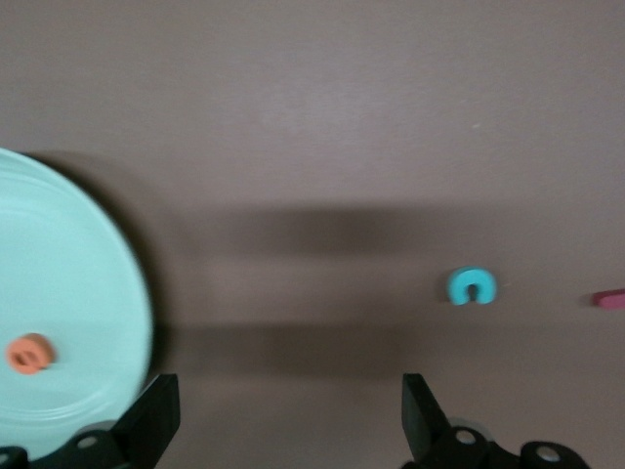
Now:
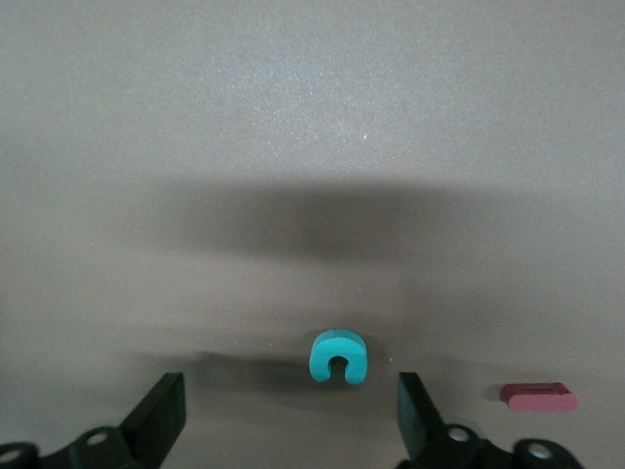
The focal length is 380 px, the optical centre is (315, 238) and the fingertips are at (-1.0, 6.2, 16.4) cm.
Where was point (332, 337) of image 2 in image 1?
[466, 271]
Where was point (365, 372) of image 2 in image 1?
[494, 294]
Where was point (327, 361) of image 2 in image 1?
[464, 289]
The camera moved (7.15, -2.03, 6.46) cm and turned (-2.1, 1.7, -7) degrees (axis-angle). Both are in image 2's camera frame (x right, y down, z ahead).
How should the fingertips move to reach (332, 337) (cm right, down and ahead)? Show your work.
In image 1: (466, 271)
Lens distortion: small
Without the rotation = (466, 271) rotated by (2.1, -1.7, 7) degrees = (448, 274)
Disparity in x = 448 − 332 = 116 px
Pixels from centre = 448 − 315 = 133 px
Depth = (focal length × move right − pixels from centre × move ahead) ÷ disparity = (380 × 7.15 − 133 × 6.46) ÷ 116 = (2717 − 859.18) ÷ 116 = 1857.82 ÷ 116 = 16.0 cm
Right of the camera = (x − centre x) × depth ÷ focal length = (332 − 315) × 16.0 ÷ 380 = 0.7 cm
Down from the camera = (y − centre y) × depth ÷ focal length = (337 − 238) × 16.0 ÷ 380 = 4.2 cm
Offset = (right, down, depth) − fingertips = (0.7, 4.2, 16.0) − (-1.0, 6.2, 16.4) = (1.7, -2.0, -0.4) cm
Between the fingers? no
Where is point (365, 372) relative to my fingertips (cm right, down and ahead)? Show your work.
In image 1: (494, 294)
Lens distortion: small
Without the rotation = (494, 294) rotated by (2.1, -1.7, 7) degrees = (472, 300)
Disparity in x = 472 − 365 = 107 px
Pixels from centre = 472 − 315 = 157 px
Depth = (focal length × move right − pixels from centre × move ahead) ÷ disparity = (380 × 7.15 − 157 × 6.46) ÷ 107 = (2717 − 1014.22) ÷ 107 = 1702.78 ÷ 107 = 15.9 cm
Right of the camera = (x − centre x) × depth ÷ focal length = (365 − 315) × 15.9 ÷ 380 = 2.1 cm
Down from the camera = (y − centre y) × depth ÷ focal length = (372 − 238) × 15.9 ÷ 380 = 5.6 cm
Offset = (right, down, depth) − fingertips = (2.1, 5.6, 15.9) − (-1.0, 6.2, 16.4) = (3.1, -0.6, -0.5) cm
Between the fingers? maybe
